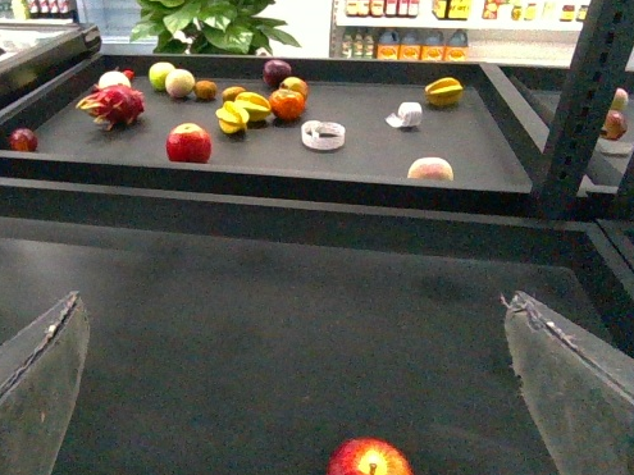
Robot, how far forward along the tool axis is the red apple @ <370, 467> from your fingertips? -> 0.194 meters
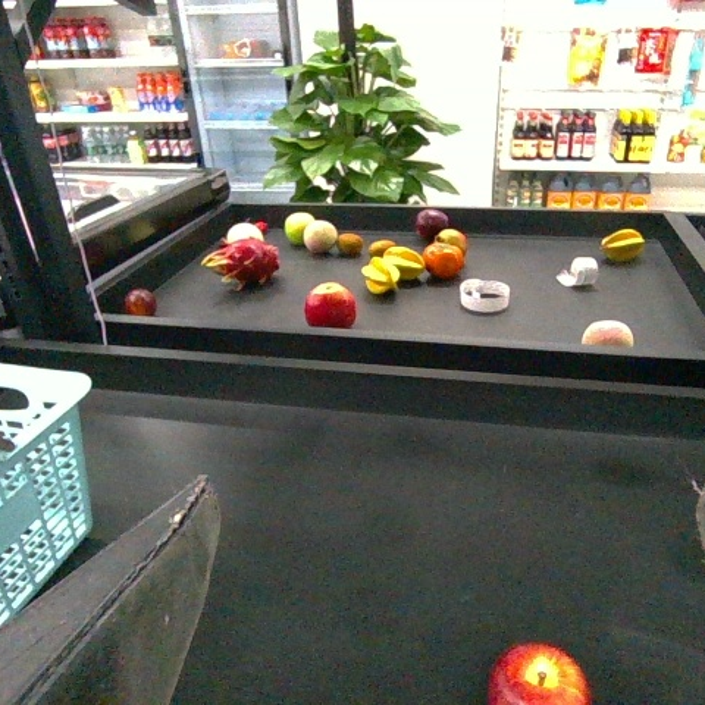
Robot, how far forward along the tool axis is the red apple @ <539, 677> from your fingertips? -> 0.193 meters
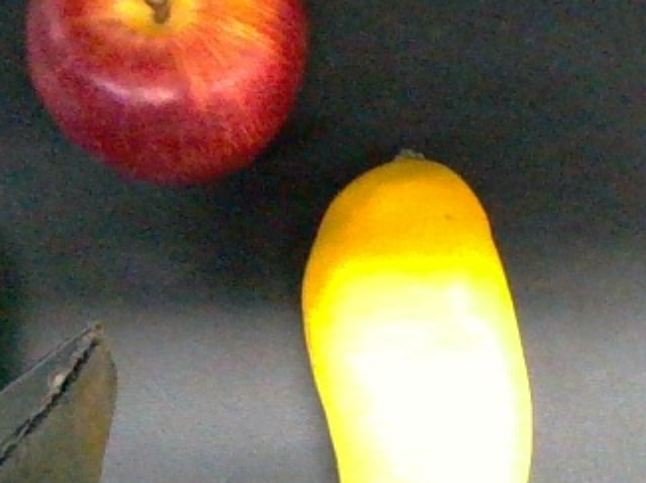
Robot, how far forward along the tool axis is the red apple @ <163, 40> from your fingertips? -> 0.127 meters
